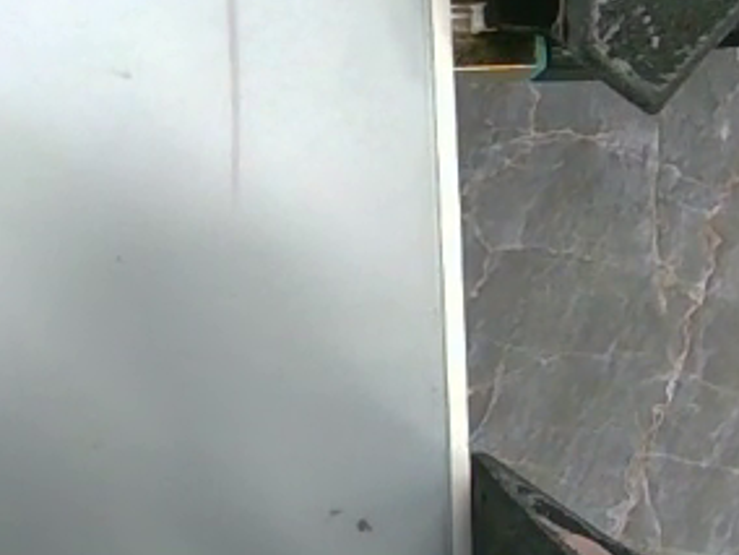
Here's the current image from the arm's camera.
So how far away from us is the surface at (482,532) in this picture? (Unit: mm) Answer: Around 133 mm.
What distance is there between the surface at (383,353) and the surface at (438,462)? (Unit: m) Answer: Around 0.014 m.
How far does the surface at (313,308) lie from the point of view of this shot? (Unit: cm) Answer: Around 13.1 cm.
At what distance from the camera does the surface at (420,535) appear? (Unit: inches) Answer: Around 5.2 in.
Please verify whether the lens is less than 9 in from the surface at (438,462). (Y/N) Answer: Y.
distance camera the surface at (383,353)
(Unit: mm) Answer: Around 132 mm.
